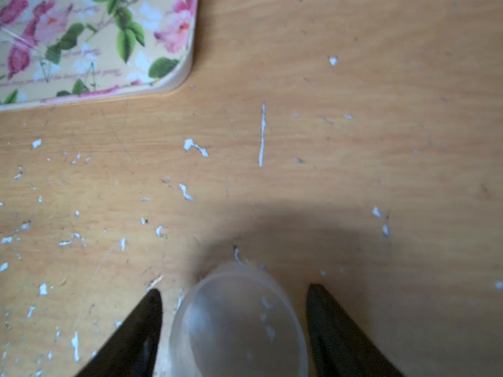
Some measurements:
<question>Left or right: which way must the jaws travel to line up with the flowered tray at (24, 34)? Tell me briefly.</question>
<answer>Should be left.</answer>
<question>In the robot's wrist image, does the tool tip move up or down to aim at the flowered tray at (24, 34)? Answer in a sentence.</question>
<answer>It's up.</answer>
<question>How much approach distance remains between the fingertips and the flowered tray at (24, 34)? Roughly is fine. Tell me briefly.</question>
<answer>Still 0.15 m.</answer>
